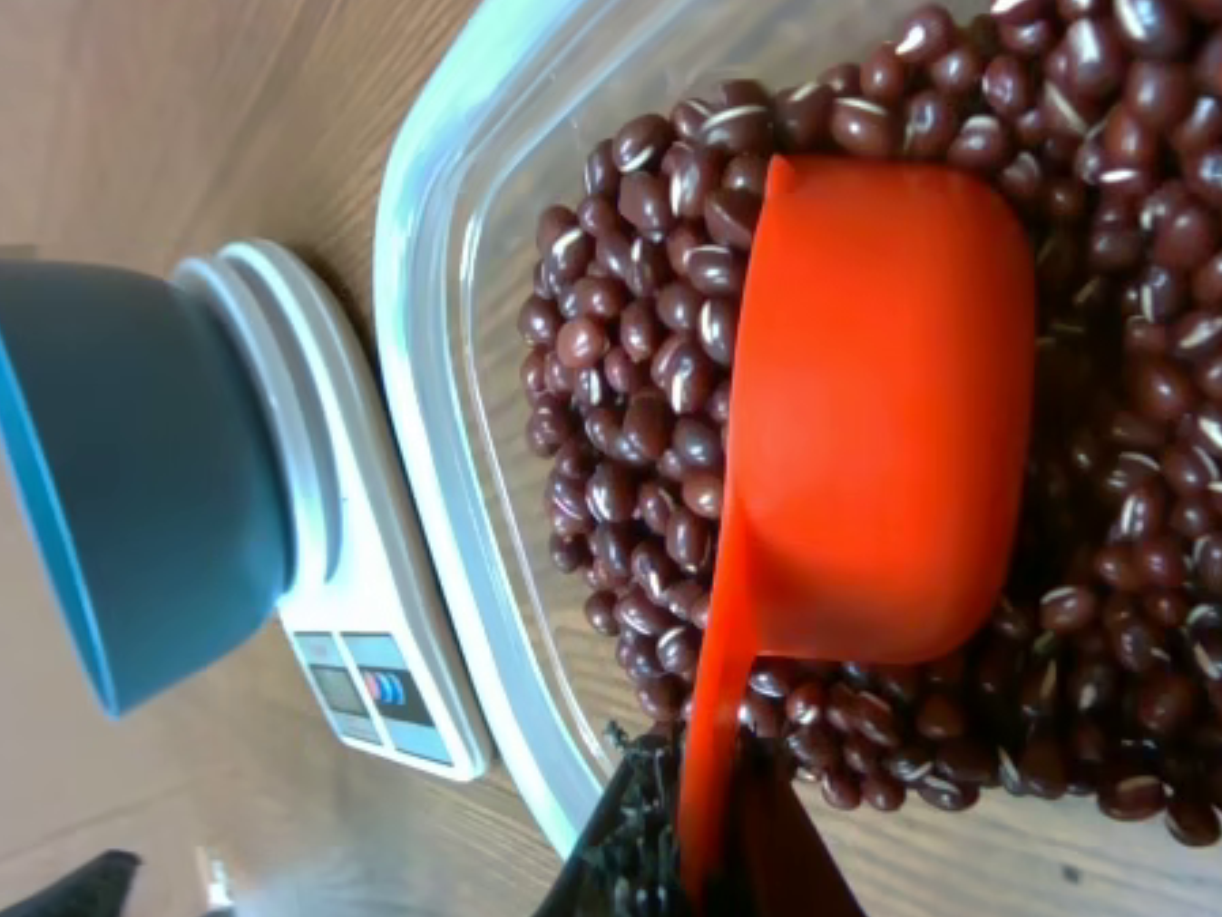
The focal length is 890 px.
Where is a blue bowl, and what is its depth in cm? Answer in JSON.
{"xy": [121, 395], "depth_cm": 26.2}
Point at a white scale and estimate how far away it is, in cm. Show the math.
Pixel: (363, 613)
Opposite edges: (245, 243), (412, 766)
Span in pixels = √((412 − 245)² + (766 − 243)²) = 549 px
Actual span ≈ 21.2 cm
Depth = focal length × actual span / span in pixels = 890 × 21.2 / 549 = 34.4 cm
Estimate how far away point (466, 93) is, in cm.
9.7
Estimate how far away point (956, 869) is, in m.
0.174
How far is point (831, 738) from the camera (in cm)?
11.2
